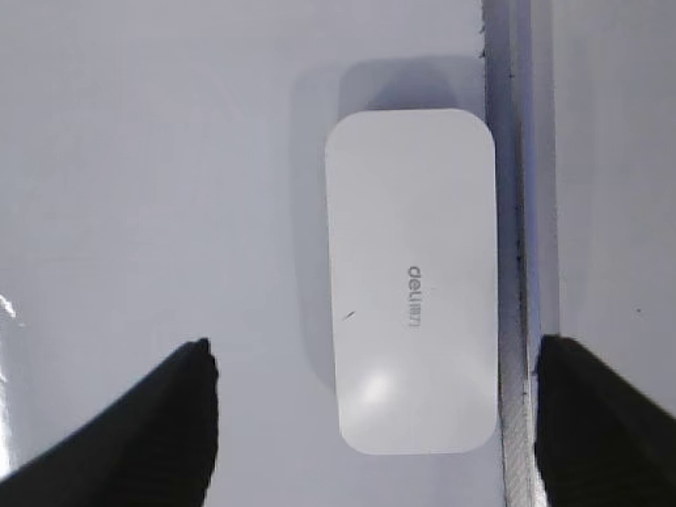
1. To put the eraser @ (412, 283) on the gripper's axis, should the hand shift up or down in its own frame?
down
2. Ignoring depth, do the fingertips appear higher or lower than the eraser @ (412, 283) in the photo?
lower
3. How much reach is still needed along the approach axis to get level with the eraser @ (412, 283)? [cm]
approx. 11 centimeters
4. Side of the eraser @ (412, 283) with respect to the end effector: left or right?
right
